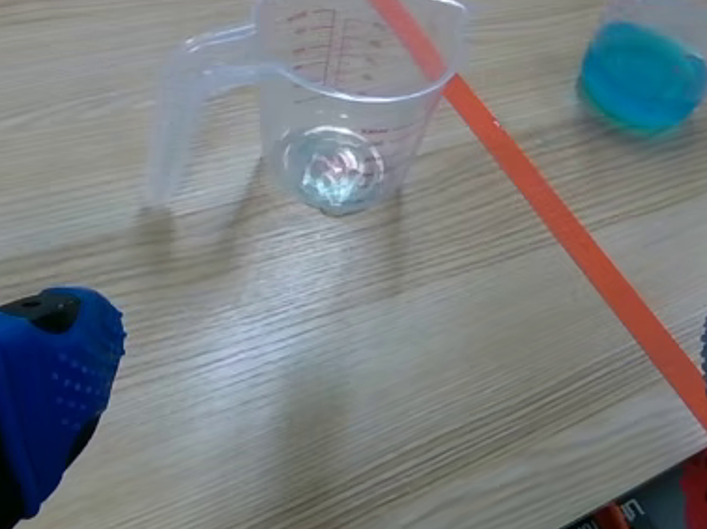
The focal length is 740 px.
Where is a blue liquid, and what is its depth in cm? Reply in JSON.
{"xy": [642, 79], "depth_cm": 42.6}
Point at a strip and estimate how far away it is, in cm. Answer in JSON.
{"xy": [621, 298], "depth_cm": 37.3}
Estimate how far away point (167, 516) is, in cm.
27.4
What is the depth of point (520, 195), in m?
0.403
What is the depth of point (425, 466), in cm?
30.3
